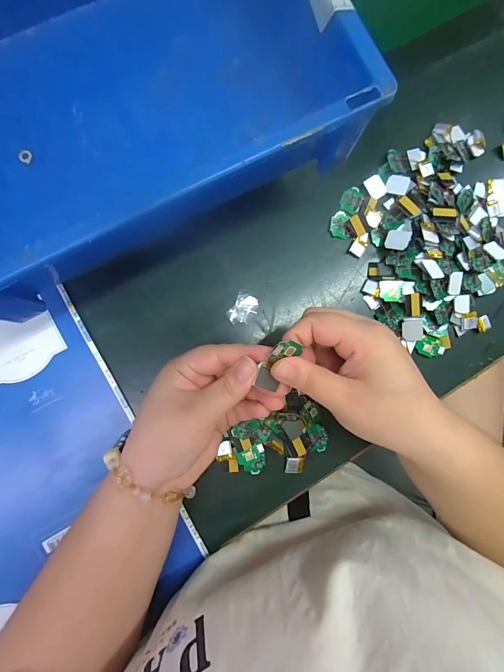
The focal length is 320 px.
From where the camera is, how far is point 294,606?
196 mm

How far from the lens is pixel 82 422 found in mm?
285

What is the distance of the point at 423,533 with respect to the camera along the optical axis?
26.6 centimetres

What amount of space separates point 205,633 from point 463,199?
41.3 centimetres

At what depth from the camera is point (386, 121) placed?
1.097 ft

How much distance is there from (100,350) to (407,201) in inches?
12.69

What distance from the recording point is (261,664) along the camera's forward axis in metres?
0.167

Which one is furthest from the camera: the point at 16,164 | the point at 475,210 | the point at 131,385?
the point at 475,210

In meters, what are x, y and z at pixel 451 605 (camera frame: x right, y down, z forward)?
(0.115, 0.155, 0.185)

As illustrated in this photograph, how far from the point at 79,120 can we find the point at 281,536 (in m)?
0.388

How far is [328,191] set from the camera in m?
0.322

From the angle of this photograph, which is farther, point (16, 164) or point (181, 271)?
point (181, 271)

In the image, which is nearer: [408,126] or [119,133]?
[119,133]

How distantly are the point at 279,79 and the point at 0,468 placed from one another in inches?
15.45

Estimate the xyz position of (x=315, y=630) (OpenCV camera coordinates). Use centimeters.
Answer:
(3.5, 16.2, 17.8)

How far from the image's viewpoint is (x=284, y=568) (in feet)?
0.771

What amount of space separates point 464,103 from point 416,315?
0.240 meters

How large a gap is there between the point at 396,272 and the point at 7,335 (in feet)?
1.178

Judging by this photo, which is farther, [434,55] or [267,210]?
[434,55]

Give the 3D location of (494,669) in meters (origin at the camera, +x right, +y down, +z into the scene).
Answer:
(0.119, 0.164, 0.159)

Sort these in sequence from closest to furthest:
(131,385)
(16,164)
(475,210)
(16,164) → (131,385) → (475,210)

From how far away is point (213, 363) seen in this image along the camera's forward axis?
0.742 feet

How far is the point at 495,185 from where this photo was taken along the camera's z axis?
0.331 metres
